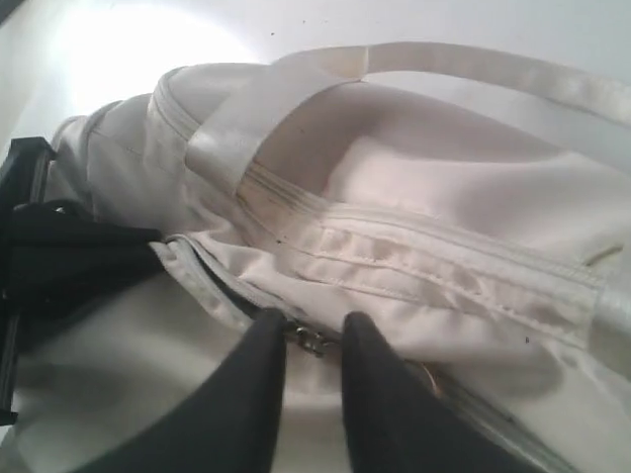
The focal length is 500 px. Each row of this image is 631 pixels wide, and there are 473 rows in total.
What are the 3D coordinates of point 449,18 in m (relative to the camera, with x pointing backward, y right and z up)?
(-0.335, 0.091, 0.148)

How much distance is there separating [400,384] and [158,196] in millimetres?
239

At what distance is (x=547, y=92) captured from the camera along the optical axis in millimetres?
272

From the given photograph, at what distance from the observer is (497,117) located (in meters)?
0.289

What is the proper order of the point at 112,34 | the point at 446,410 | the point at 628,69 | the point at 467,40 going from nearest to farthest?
1. the point at 446,410
2. the point at 628,69
3. the point at 467,40
4. the point at 112,34

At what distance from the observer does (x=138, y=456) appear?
2.48 inches

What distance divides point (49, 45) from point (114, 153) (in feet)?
2.596

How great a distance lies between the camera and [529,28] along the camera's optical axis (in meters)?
0.294

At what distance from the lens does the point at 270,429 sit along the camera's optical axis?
0.097 meters

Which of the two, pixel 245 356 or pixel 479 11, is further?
pixel 479 11

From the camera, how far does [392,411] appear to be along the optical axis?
0.255 ft

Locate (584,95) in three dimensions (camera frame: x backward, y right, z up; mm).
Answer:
(-258, 139, 73)

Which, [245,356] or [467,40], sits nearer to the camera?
[245,356]

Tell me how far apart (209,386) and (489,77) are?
0.894ft

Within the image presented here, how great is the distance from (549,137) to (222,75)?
0.181 metres

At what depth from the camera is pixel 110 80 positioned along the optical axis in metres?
0.685

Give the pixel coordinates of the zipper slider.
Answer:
(310, 341)

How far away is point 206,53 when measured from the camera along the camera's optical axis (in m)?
0.538
